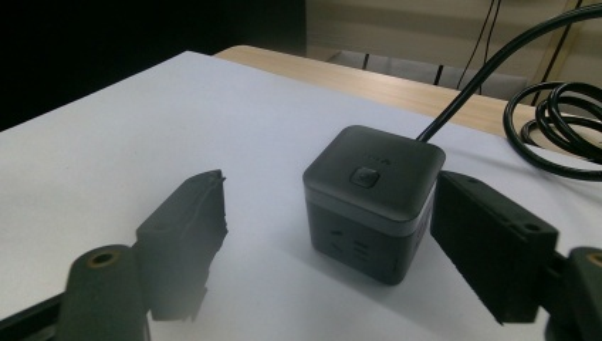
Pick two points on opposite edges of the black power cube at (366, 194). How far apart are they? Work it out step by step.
True size ≈ 7.8 cm
Edges: (343, 264), (387, 133)
Size in the image = √((387 - 343)² + (264 - 133)²) = 138 px
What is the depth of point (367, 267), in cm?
16.7
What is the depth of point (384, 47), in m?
1.395
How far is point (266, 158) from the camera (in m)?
0.262
